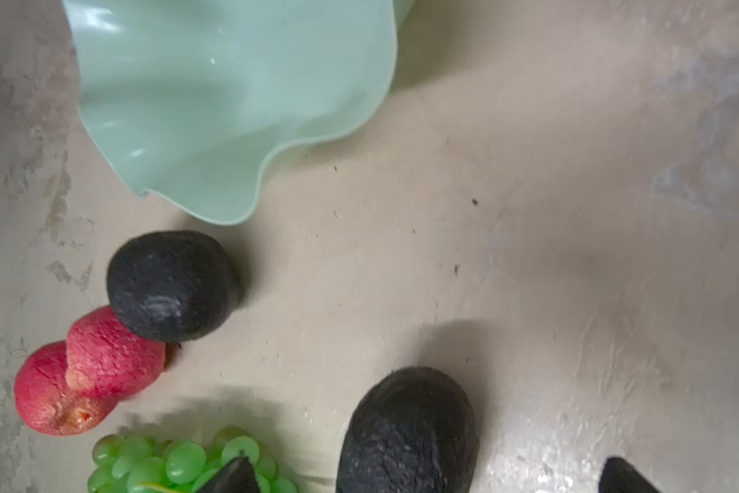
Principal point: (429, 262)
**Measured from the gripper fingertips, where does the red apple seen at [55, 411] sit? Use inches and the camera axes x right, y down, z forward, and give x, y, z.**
[-9.2, 1.4, 5.8]

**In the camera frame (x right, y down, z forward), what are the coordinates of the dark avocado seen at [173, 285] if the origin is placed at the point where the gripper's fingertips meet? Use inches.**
[-4.9, -1.6, 3.8]

